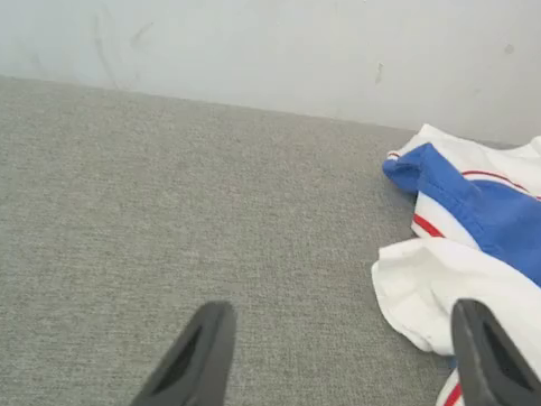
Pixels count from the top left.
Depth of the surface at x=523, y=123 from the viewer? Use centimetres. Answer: It's 59.2 cm away.
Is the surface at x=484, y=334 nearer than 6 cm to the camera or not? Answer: No.
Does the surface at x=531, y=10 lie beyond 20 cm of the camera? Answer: Yes.
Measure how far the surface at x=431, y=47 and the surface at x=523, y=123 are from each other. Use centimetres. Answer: Estimated: 14.6 cm.
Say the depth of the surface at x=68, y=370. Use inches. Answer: Estimated at 8.4 in.
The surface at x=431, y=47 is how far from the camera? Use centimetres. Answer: It's roughly 54.6 cm from the lens.
